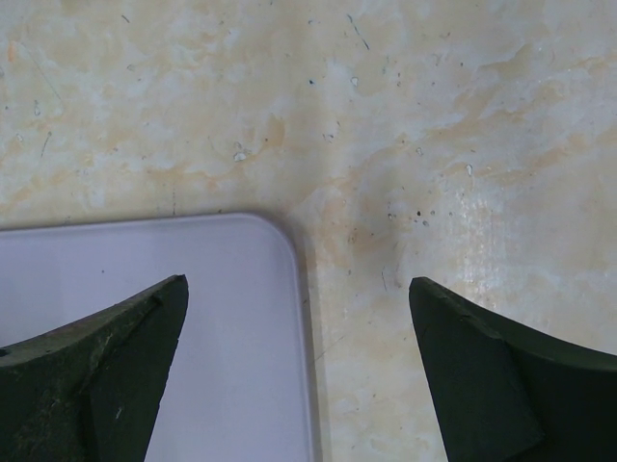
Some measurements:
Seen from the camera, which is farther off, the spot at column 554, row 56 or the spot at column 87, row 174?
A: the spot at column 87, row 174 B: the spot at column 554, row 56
A
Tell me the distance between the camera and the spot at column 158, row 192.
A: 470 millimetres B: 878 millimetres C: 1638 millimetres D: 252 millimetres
D
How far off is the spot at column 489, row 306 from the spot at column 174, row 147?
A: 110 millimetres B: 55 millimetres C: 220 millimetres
C
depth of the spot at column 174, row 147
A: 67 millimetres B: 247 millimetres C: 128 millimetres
B
